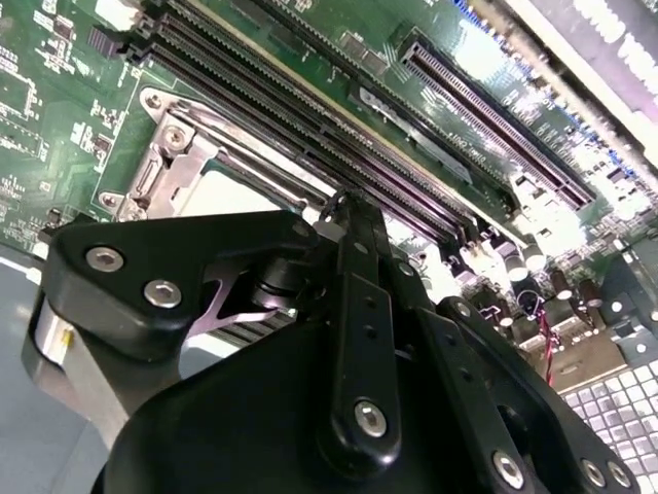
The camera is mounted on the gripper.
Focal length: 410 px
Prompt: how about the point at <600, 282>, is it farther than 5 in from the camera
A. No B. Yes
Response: B.

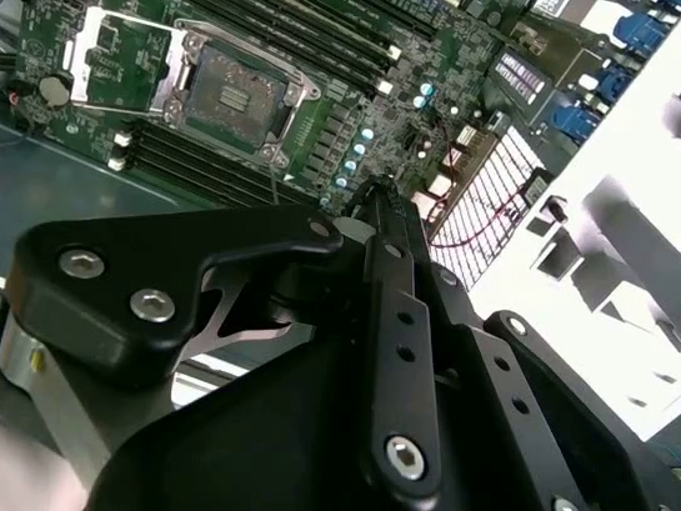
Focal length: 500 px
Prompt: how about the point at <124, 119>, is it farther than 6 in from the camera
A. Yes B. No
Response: A.

